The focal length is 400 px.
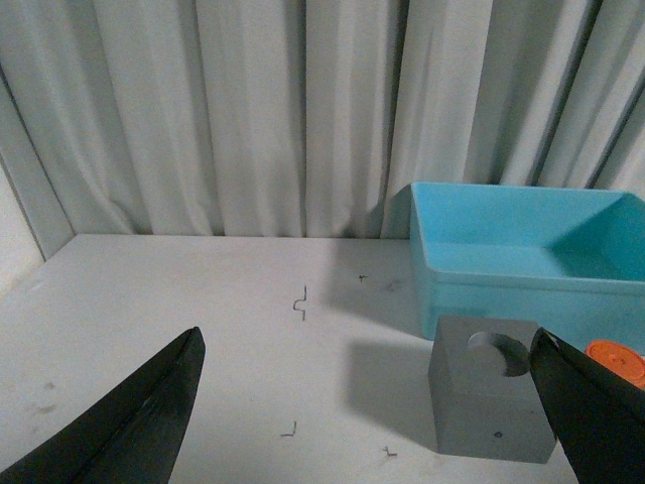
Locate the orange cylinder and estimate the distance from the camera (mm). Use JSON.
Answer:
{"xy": [617, 359], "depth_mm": 334}

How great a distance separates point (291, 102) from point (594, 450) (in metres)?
0.534

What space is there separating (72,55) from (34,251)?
28.7 centimetres

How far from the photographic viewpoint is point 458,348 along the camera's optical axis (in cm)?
34.4

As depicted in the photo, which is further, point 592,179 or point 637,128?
point 592,179

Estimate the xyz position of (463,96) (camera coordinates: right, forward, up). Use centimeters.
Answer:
(18.5, 52.5, 19.9)

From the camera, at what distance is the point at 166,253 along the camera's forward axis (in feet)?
2.067

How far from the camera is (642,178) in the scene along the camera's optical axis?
1.939 ft

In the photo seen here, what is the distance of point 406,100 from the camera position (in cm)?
52.3

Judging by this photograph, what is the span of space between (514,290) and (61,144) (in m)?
0.620

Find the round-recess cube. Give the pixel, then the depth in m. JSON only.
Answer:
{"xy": [491, 387], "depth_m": 0.308}

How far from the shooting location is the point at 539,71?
0.513 meters

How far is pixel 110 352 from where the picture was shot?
456 millimetres

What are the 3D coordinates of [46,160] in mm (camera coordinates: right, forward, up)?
(-410, 593, 130)

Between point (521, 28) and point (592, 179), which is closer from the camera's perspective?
point (521, 28)

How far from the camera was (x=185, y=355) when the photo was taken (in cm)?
8.8

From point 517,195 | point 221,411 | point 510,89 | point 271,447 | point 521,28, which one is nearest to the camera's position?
point 271,447

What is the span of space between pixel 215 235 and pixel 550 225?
1.752ft

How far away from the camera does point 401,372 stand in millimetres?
427
